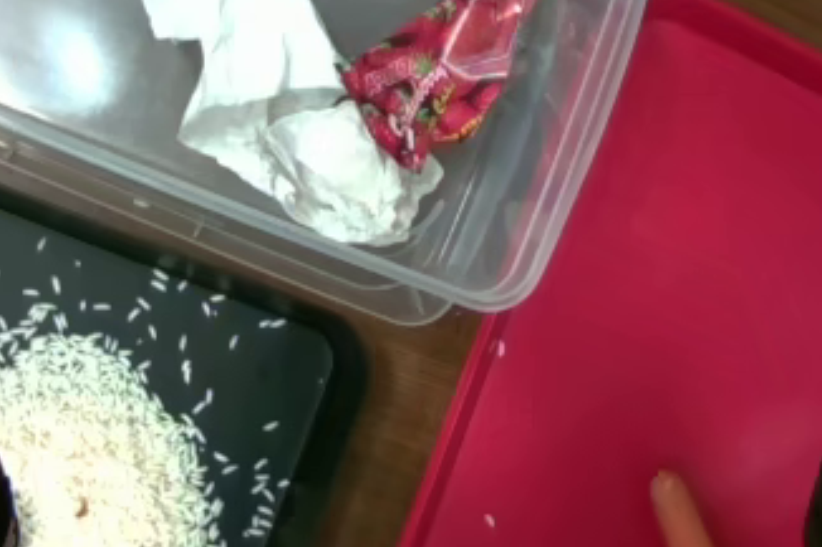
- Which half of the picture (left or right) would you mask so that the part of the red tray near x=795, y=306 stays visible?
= left
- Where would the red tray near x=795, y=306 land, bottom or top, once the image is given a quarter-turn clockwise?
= bottom
